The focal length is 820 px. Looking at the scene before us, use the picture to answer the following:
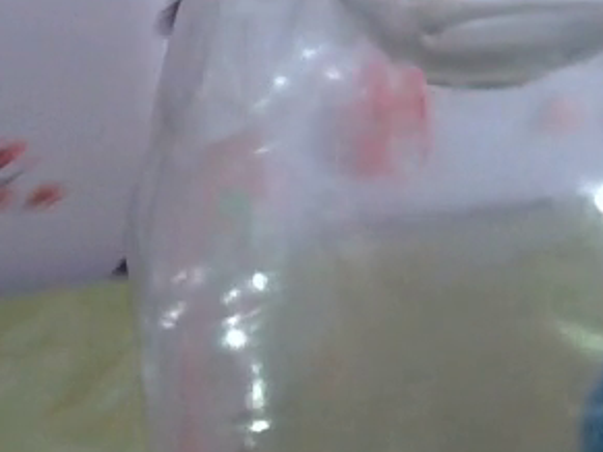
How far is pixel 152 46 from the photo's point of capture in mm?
558

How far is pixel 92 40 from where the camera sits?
0.545 meters

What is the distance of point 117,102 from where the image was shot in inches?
22.99

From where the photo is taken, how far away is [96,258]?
684 mm

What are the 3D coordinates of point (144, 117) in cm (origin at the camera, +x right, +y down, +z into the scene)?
(-11.0, -7.8, 59.7)

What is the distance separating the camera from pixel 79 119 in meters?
0.586

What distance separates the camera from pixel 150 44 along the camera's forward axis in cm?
55.6

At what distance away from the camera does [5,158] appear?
597 mm

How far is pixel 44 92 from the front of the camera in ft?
1.856

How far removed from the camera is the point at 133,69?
568 millimetres
